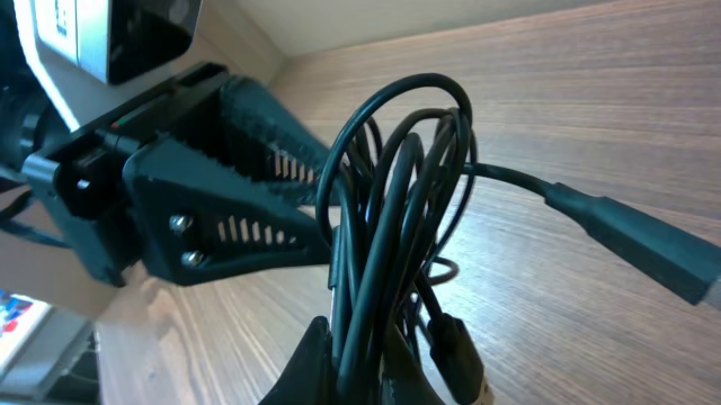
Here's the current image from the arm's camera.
how far between pixel column 314, row 343 and pixel column 394, row 350
Measure in centimetres. 1.7 cm
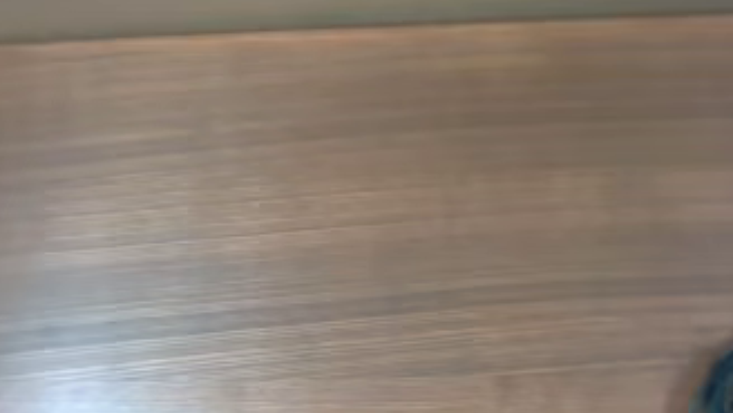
how far between pixel column 83, row 391 and pixel column 336, row 72
Measure in centimetres. 29.6 cm
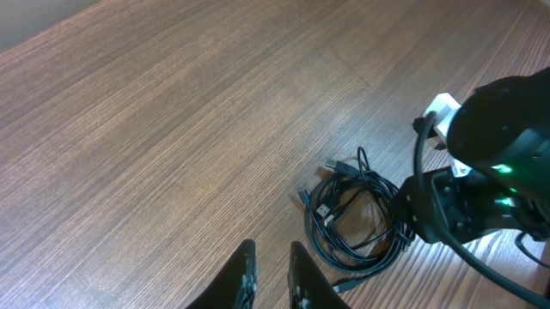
how far between pixel column 103, row 232 and pixel column 305, row 146
Measure in centimetres. 26.0 cm
